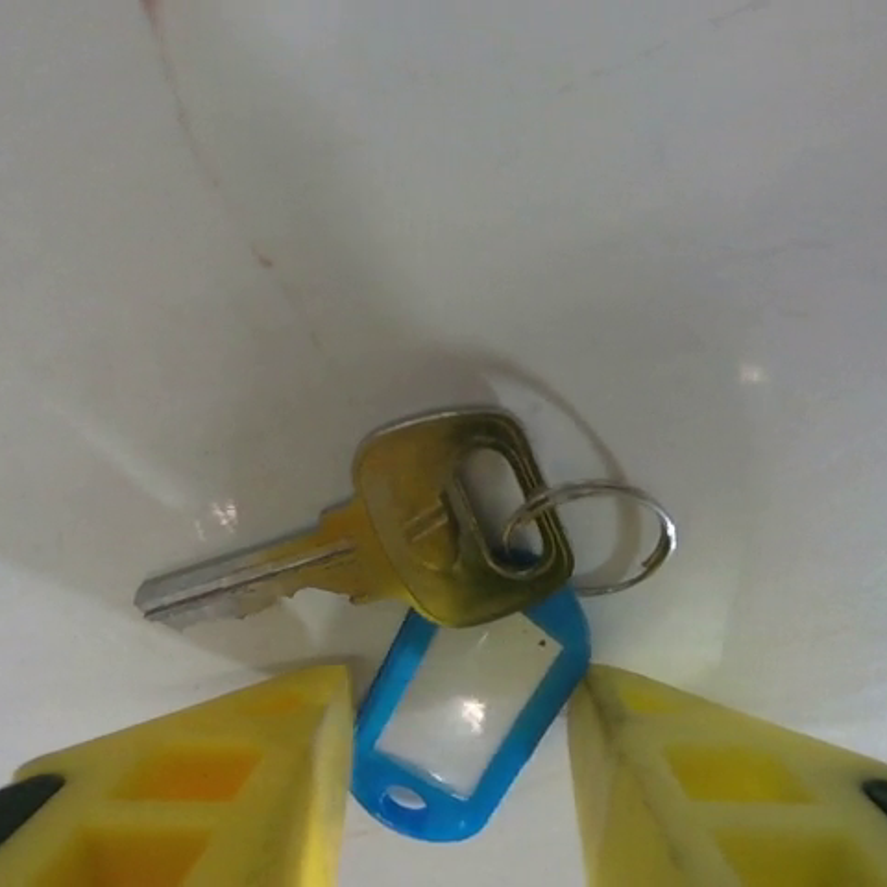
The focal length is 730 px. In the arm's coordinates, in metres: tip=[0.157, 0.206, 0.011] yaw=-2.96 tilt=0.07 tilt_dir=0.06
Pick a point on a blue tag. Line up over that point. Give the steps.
Blue tag: pixel (466, 710)
Going straight down, the gripper lands at: (463, 703)
Error right in the picture ≈ 0.000 m
Error up in the picture ≈ 0.000 m
Picture right, in the arm's axes = (cos(yaw), sin(yaw)) = (cos(-2.96), sin(-2.96)) = (-0.984, -0.181)
Picture up, in the arm's axes = (-sin(yaw), cos(yaw)) = (0.181, -0.984)
Move = error right · picture right + error up · picture up = 0.000 · (-0.984, -0.181) + 0.000 · (0.181, -0.984) = (0.000, 0.000) m
Goal = tip + move = (0.157, 0.206) + (0.000, 0.000) = (0.157, 0.206) m
Length of the move = √(0.000² + 0.000²) = 0.000 m
Already lined up (within 0.02 m)? 0.000 < 0.02, so yes
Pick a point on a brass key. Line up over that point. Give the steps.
Brass key: pixel (438, 509)
Going straight down, the gripper lands at: (463, 703)
Error right in the picture ≈ -0.003 m
Error up in the picture ≈ 0.030 m
Picture right, in the arm's axes = (cos(yaw), sin(yaw)) = (cos(-2.96), sin(-2.96)) = (-0.984, -0.181)
Picture up, in the arm's axes = (-sin(yaw), cos(yaw)) = (0.181, -0.984)
Move = error right · picture right + error up · picture up = -0.003 · (-0.984, -0.181) + 0.030 · (0.181, -0.984) = (0.008, -0.029) m
Goal = tip + move = (0.157, 0.206) + (0.008, -0.029) = (0.165, 0.177) m
Length of the move = √(0.008² + (-0.029)²) = 0.030 m
Already lined up (within 0.02 m)? 0.030 ≥ 0.02, so no
